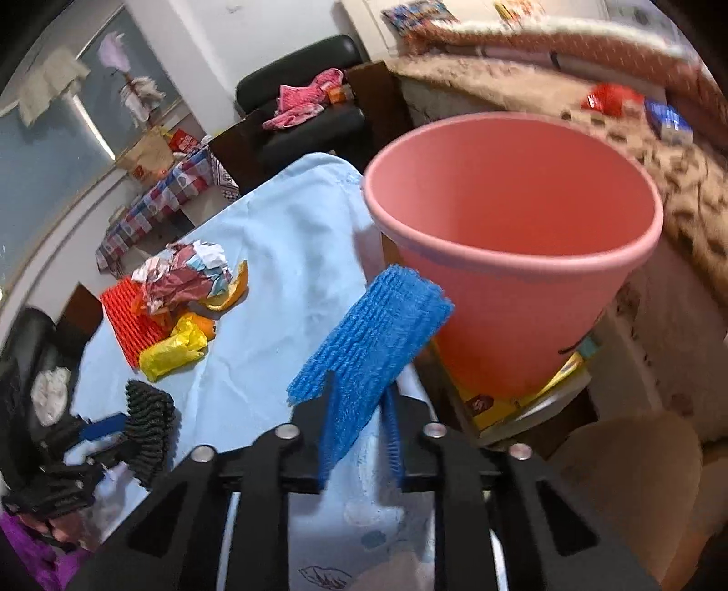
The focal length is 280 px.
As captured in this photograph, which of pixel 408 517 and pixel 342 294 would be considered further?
pixel 342 294

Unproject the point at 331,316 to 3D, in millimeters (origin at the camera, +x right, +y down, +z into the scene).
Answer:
(-18, 4, 163)

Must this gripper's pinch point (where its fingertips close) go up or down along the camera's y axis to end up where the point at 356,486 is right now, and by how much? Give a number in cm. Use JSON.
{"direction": "down", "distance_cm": 3.8}

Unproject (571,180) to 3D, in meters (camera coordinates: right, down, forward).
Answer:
(0.200, -0.123, 0.191)

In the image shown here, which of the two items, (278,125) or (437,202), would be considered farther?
(278,125)

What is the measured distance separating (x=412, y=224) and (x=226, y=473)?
23.8 cm

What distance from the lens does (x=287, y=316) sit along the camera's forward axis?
18.6 centimetres

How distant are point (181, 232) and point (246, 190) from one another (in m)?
1.03

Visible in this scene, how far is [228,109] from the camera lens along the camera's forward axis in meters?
1.37

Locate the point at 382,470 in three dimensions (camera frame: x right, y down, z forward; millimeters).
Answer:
(8, 66, 100)

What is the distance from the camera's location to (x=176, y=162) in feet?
4.72

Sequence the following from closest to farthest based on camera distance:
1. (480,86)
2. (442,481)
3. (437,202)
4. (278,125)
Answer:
(442,481), (437,202), (480,86), (278,125)

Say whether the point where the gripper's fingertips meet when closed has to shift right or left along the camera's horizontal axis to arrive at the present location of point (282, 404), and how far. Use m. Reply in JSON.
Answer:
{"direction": "left", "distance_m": 0.046}

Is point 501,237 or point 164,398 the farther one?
point 501,237

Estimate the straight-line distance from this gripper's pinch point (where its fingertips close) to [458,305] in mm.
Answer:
70

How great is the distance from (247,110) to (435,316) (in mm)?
1893

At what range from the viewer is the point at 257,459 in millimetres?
63

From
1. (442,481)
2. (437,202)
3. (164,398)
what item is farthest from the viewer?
(437,202)

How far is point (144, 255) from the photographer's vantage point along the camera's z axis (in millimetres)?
1497

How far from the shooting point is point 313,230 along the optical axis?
232 millimetres

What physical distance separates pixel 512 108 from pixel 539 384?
0.42 metres

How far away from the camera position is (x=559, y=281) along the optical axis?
0.321 ft

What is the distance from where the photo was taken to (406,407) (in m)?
0.09

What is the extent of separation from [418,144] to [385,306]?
0.19 meters

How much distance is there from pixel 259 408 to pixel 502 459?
13.3 cm

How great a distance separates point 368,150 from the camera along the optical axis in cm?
116.7

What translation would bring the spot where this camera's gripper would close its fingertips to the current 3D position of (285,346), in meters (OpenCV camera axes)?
(-0.049, -0.013, 0.041)
